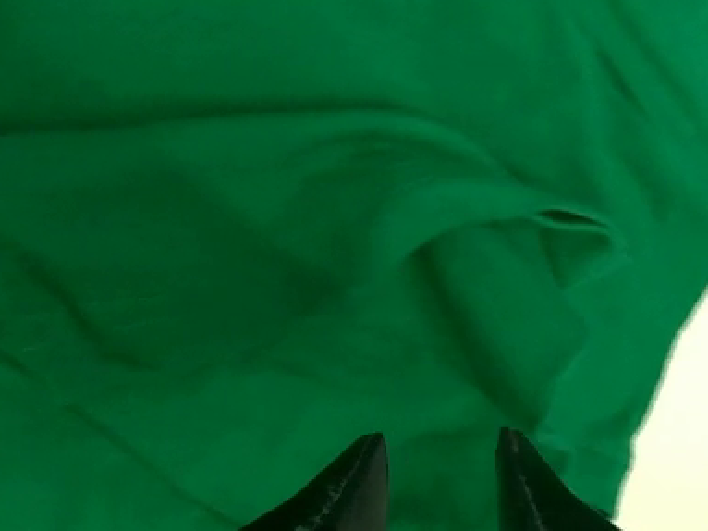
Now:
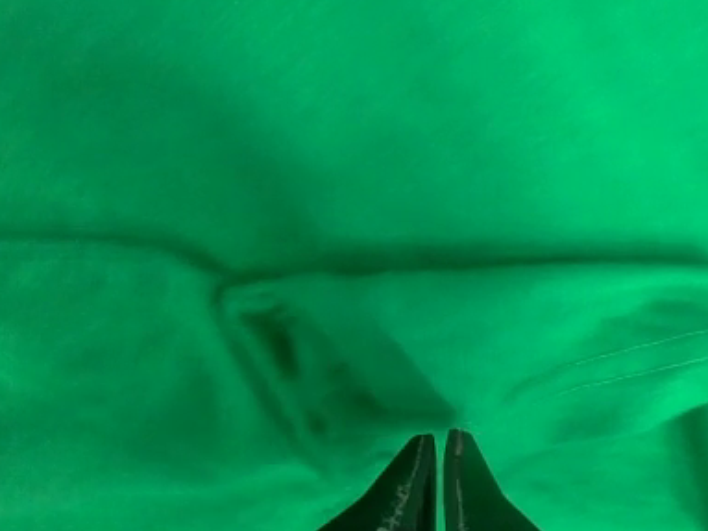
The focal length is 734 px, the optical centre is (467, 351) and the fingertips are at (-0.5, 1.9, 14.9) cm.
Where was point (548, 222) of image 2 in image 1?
[208, 78]
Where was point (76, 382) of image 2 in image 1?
out of view
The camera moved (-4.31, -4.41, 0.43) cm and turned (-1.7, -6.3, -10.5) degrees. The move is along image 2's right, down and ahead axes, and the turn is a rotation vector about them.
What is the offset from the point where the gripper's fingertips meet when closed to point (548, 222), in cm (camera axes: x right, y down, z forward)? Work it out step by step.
Same point in image 1: (208, 78)
Lens distortion: small
Without the rotation = (208, 78) rotated by (1.7, 6.3, 10.5) degrees = (347, 26)
Parallax in x = 347 - 548 = -201 px
Pixels from centre = 347 - 467 = -120 px
Depth = (focal length × move right - pixels from centre × move ahead) / parallax = (734 × (-4.31) - (-120) × 0.43) / (-201) = (-3163.54 - (-51.6)) / (-201) = -3111.94 / (-201) = 15.5 cm
Right of the camera = (x - centre x) × depth / focal length = (548 - 467) × 15.5 / 734 = 1.7 cm
Down from the camera = (y - centre y) × depth / focal length = (222 - 351) × 15.5 / 734 = -2.7 cm
Offset = (right, down, depth) - fingertips = (1.7, -2.7, 15.5) - (-0.5, 1.9, 14.9) = (2.2, -4.6, 0.6) cm
Would closing now pinch that exact spot? no
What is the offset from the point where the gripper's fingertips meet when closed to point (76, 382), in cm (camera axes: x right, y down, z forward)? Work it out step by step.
Same point in image 1: out of view, so can't triangulate
Depth by eye ≈ 13.0 cm
Right of the camera = (x - centre x) × depth / focal length = (76 - 467) × 13.0 / 734 = -6.9 cm
Down from the camera = (y - centre y) × depth / focal length = (382 - 351) × 13.0 / 734 = 0.5 cm
Offset = (right, down, depth) - fingertips = (-6.9, 0.5, 13.0) - (-0.5, 1.9, 14.9) = (-6.4, -1.4, -1.9) cm
Would closing now pinch that exact spot? no
